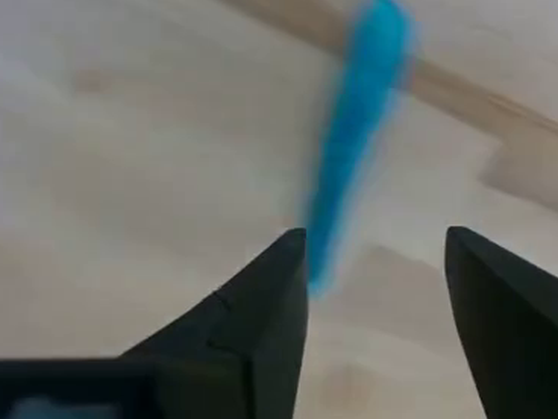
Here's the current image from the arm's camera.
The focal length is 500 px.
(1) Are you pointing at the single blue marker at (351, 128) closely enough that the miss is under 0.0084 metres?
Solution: nope
